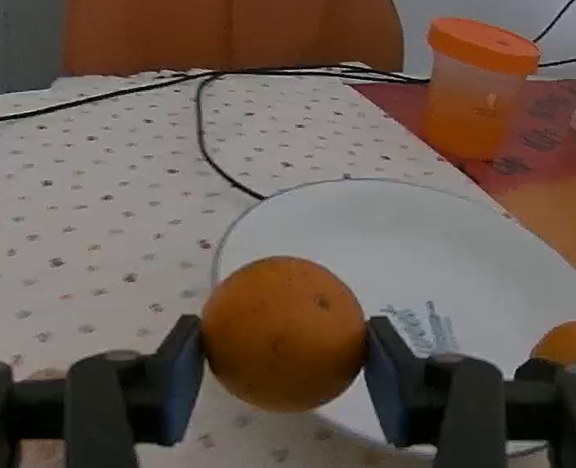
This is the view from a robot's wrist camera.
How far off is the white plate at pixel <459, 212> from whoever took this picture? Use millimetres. Around 366 mm.
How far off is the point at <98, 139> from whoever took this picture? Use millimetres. Around 446 mm.
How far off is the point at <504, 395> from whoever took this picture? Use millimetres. Around 91 mm.
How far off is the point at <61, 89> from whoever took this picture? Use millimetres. Around 511 mm.
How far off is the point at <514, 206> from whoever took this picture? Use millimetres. Around 463 mm.
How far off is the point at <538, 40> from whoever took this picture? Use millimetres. Around 918 mm.
